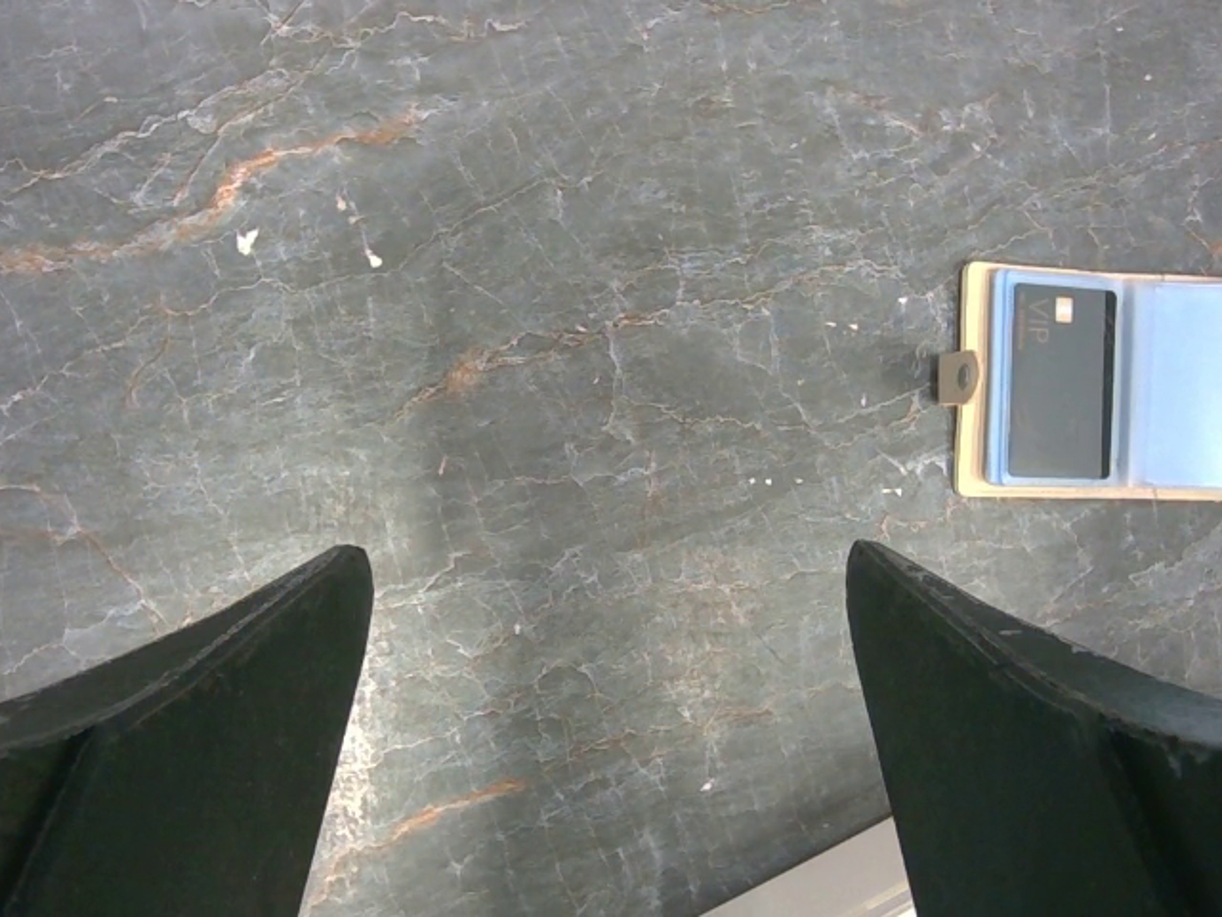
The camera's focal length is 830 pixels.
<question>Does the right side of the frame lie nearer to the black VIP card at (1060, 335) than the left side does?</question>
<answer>yes</answer>
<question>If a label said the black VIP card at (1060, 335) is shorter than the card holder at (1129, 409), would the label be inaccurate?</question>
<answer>no</answer>
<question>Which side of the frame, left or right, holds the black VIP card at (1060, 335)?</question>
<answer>right</answer>
